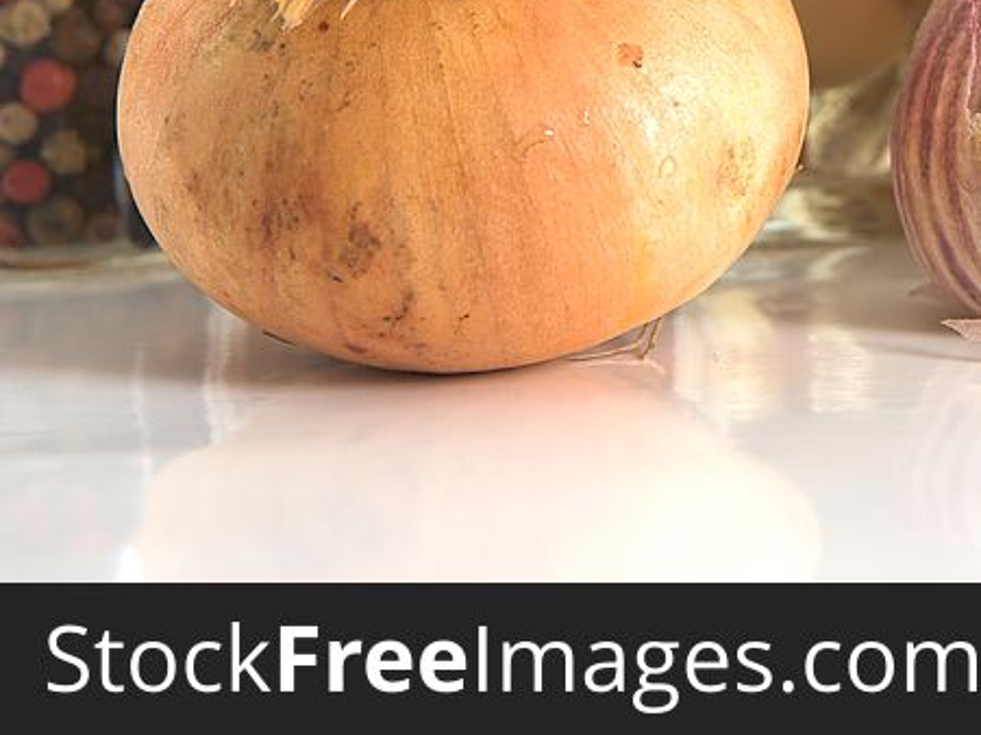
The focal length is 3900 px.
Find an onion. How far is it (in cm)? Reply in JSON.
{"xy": [460, 90], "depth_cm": 40.4}
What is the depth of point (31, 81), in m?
0.48
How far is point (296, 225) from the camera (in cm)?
40.6
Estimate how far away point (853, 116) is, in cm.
51.0
